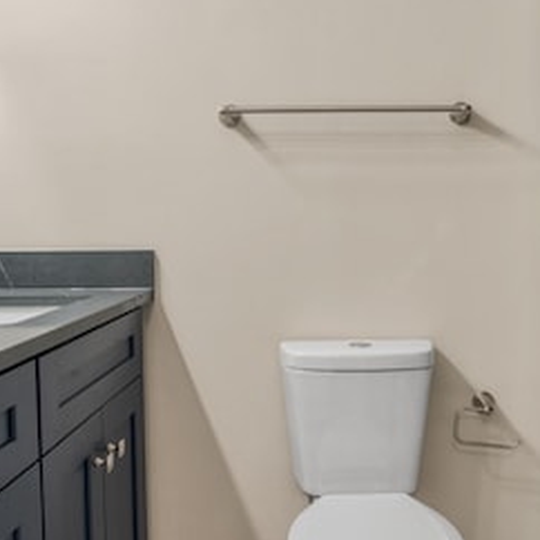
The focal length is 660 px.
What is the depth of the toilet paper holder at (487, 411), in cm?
181.2
